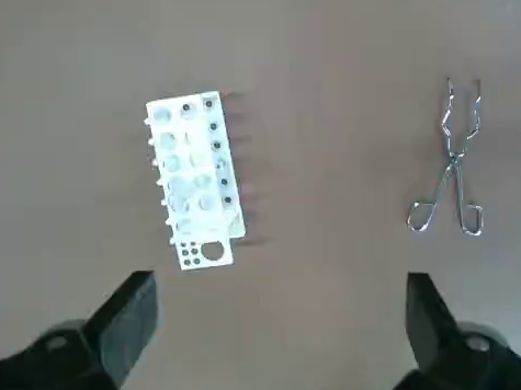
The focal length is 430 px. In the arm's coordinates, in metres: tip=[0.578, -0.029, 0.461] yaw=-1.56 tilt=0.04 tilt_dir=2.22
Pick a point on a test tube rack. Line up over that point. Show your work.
Test tube rack: at (196, 182)
Going straight down, the gripper lands at: (315, 128)
Offset right in the picture ≈ -0.148 m
Offset up in the picture ≈ -0.058 m
Picture right, in the arm's axes = (cos(yaw), sin(yaw)) = (cos(-1.56), sin(-1.56)) = (0.011, -1.000)
Picture up, in the arm's axes = (-sin(yaw), cos(yaw)) = (1.000, 0.011)
Move = offset right × picture right + offset up × picture up = -0.148 × (0.011, -1.000) + (-0.058) × (1.000, 0.011) = (-0.060, 0.147) m
Goal = tip + move = (0.578, -0.029) + (-0.060, 0.147) = (0.518, 0.118) m
Length of the move = √((-0.060)² + 0.147²) = 0.159 m
Lined up before moving (within 0.02 m)? 0.159 ≥ 0.02, so no
